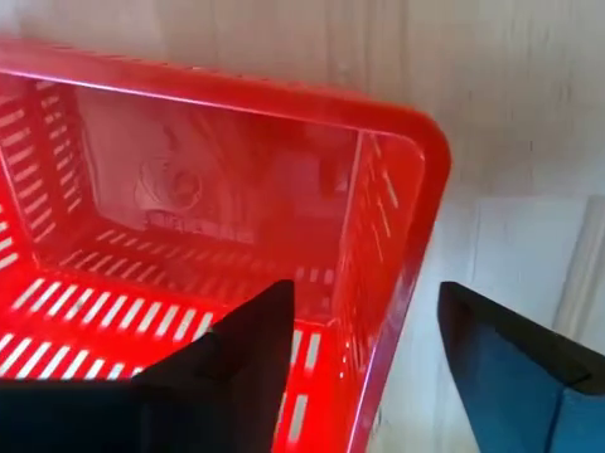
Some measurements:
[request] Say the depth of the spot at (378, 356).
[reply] 3.3 inches
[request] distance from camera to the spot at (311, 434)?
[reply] 5.0 inches
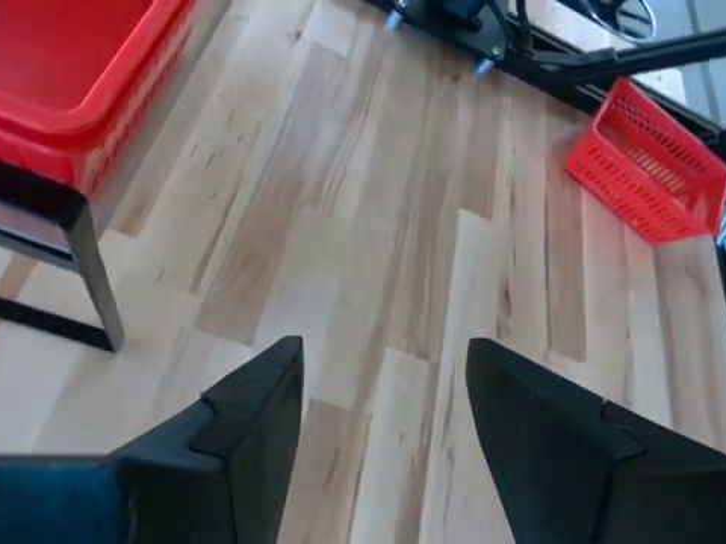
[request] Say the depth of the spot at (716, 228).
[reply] 18.3 inches
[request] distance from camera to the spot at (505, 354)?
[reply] 3.8 inches
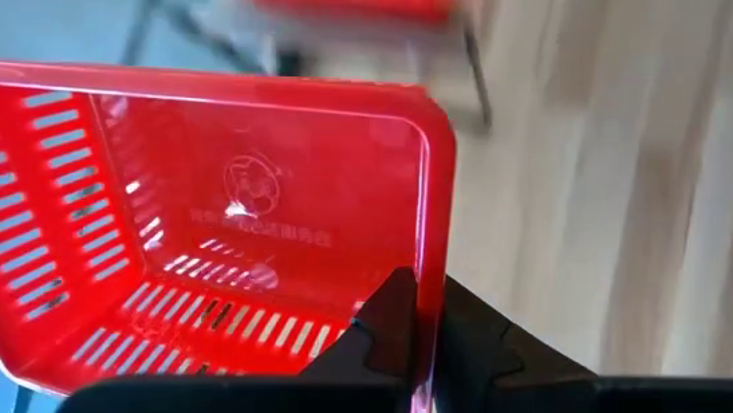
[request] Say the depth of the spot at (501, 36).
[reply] 15.0 inches
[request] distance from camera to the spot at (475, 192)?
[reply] 14.5 inches
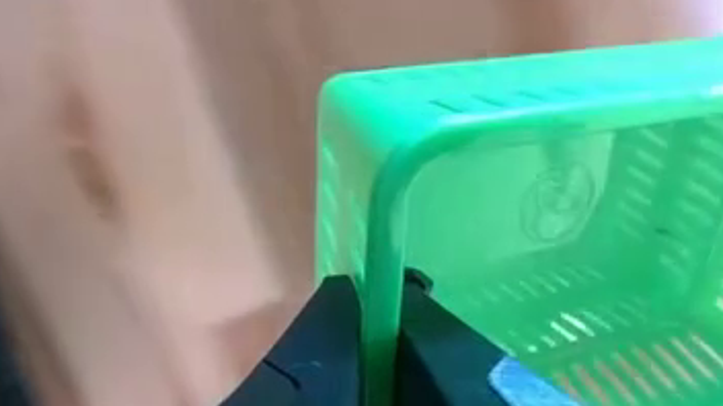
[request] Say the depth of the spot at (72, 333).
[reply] 9.8 inches
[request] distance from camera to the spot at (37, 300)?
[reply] 9.5 inches
